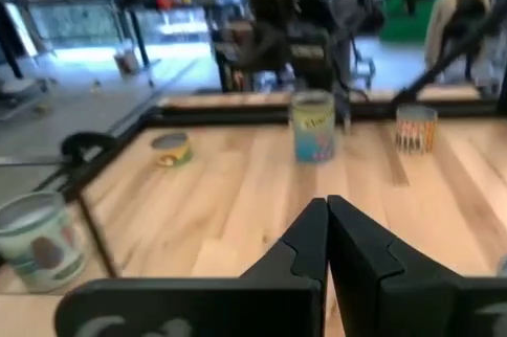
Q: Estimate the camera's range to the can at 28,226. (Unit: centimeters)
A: 32.3 centimeters.
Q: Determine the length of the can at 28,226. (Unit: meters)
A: 0.103 meters.
